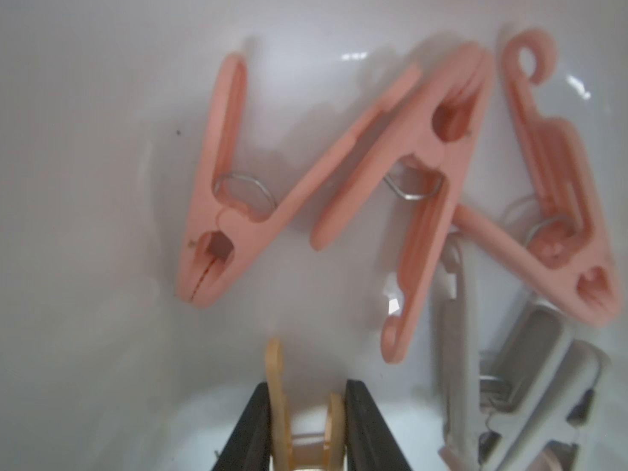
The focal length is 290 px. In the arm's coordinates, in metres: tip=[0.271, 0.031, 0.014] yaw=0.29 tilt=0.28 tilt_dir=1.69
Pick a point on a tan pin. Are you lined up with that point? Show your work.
Tan pin: pixel (279, 407)
Going straight down, the gripper lands at: (310, 394)
Offset right in the picture ≈ -0.010 m
Offset up in the picture ≈ 0.002 m
Picture right, in the arm's axes = (cos(yaw), sin(yaw)) = (cos(0.29), sin(0.29)) = (0.958, 0.286)
Picture up, in the arm's axes = (-sin(yaw), cos(yaw)) = (-0.286, 0.958)
Move = offset right · picture right + offset up · picture up = -0.010 · (0.958, 0.286) + 0.002 · (-0.286, 0.958) = (-0.010, -0.001) m
New position = tip + move = (0.271, 0.031) + (-0.010, -0.001) = (0.261, 0.030) m
Distance to move = √((-0.010)² + (-0.001)²) = 0.010 m
Lined up (within 0.02 m)? 0.010 < 0.02, so yes
